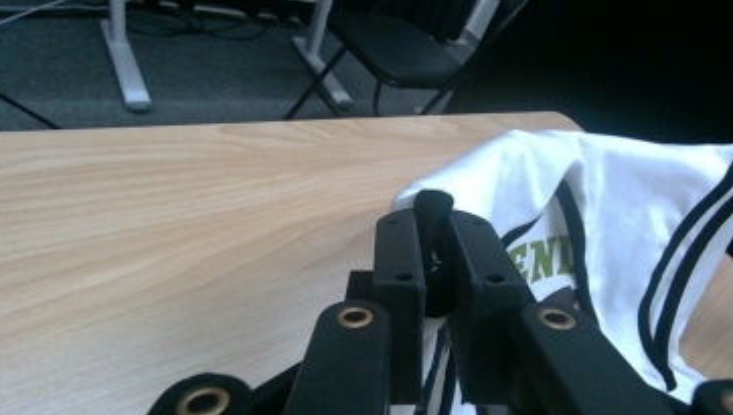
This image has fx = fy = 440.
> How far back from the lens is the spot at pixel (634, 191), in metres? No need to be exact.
Maybe 0.23 m.
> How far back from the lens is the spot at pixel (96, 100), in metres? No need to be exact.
Maybe 1.35 m.
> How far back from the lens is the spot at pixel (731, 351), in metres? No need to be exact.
Maybe 0.35 m.
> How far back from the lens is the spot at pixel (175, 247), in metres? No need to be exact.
Maybe 0.25 m.
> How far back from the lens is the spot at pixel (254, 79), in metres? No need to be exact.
Maybe 1.71 m.
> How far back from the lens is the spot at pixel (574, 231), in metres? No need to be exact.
Maybe 0.23 m.
